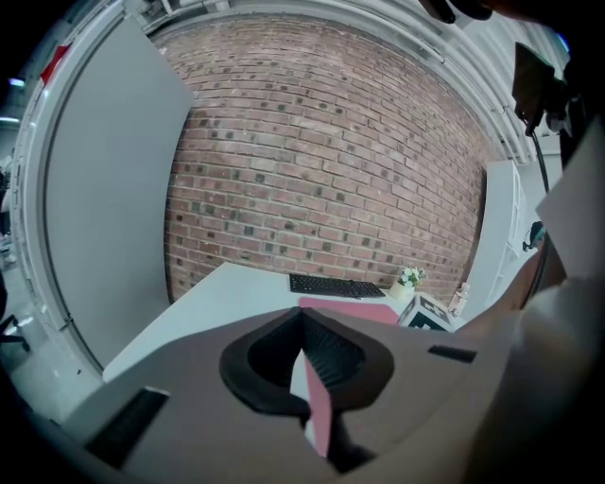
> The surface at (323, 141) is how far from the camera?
22.1 in
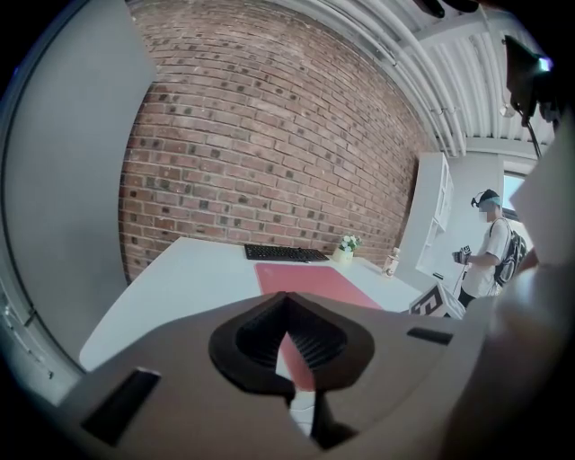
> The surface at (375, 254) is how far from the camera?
44.8 in
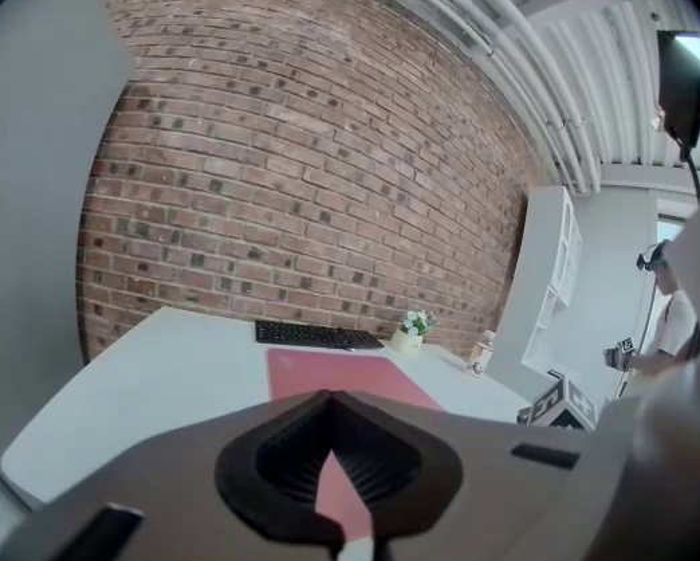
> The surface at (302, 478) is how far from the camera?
2.7 in
